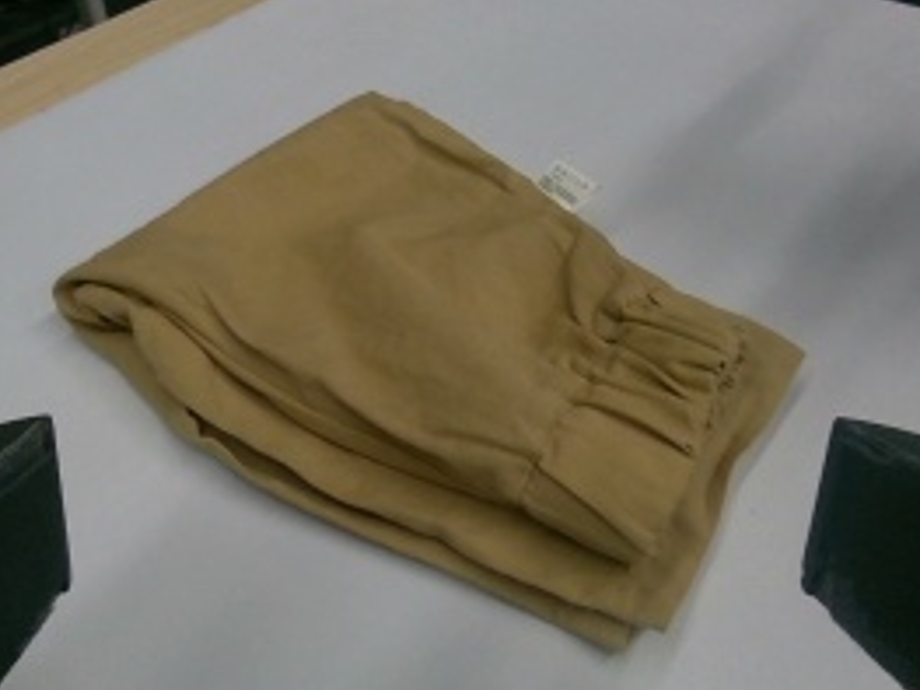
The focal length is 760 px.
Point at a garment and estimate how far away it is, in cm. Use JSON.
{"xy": [376, 323], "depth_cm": 25.5}
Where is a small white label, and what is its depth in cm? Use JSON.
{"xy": [564, 183], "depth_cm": 30.8}
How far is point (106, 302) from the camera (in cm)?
26.5
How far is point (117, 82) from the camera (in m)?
0.41
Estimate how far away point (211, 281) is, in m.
0.27
